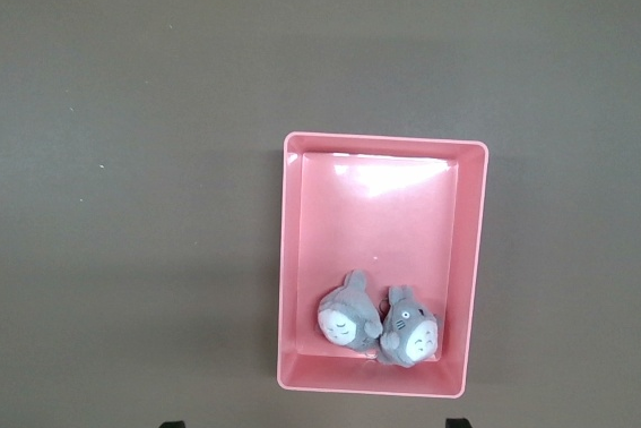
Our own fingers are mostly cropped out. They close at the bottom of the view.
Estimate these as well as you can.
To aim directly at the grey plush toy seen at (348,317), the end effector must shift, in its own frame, down.
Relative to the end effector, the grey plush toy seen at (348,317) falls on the right.
